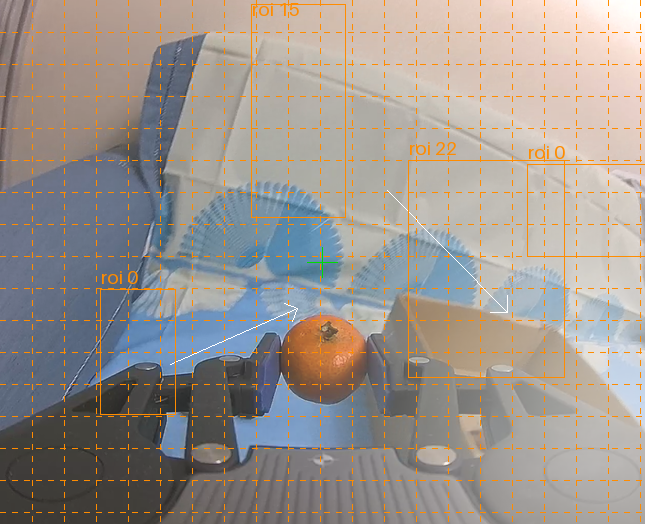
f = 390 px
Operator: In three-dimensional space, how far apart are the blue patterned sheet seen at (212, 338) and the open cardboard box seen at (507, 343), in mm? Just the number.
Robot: 429
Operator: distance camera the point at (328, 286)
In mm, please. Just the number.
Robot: 671
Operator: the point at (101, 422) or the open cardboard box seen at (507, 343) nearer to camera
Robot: point at (101, 422)
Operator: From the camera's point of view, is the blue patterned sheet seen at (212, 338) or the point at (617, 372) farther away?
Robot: point at (617, 372)
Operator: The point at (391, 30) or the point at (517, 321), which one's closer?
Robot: point at (517, 321)
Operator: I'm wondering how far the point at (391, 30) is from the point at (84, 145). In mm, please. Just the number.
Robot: 724
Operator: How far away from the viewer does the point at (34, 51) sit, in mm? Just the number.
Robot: 597
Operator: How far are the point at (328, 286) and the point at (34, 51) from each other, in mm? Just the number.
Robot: 866
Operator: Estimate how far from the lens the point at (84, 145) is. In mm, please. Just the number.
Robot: 712
